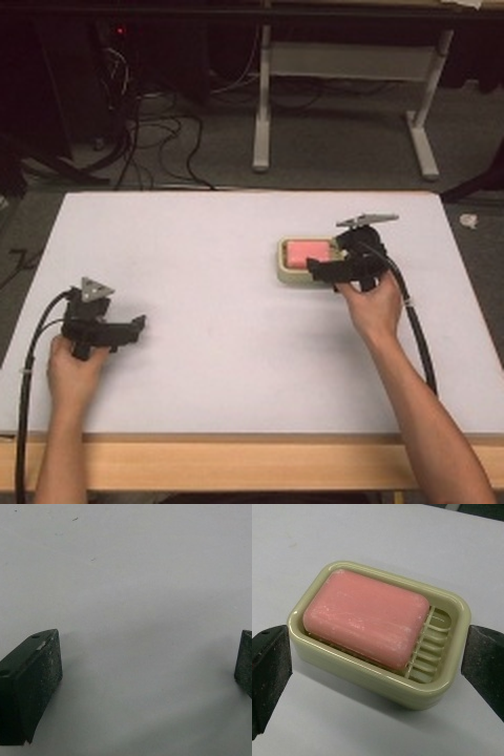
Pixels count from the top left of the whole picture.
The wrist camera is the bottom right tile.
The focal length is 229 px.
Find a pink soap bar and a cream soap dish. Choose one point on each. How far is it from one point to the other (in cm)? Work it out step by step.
Pink soap bar: at (367, 619), depth ≈ 14.9 cm
Cream soap dish: at (382, 679), depth ≈ 14.4 cm
Offset across the image ≈ 3.9 cm
Depth offset = 14.9 − 14.4 = 0.5 cm
Distance = √(offset across the image² + depth offset²) = √(3.9² + 0.5²) = 3.9 cm
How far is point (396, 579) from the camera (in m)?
0.182
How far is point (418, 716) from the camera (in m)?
0.160
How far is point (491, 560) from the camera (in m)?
0.228
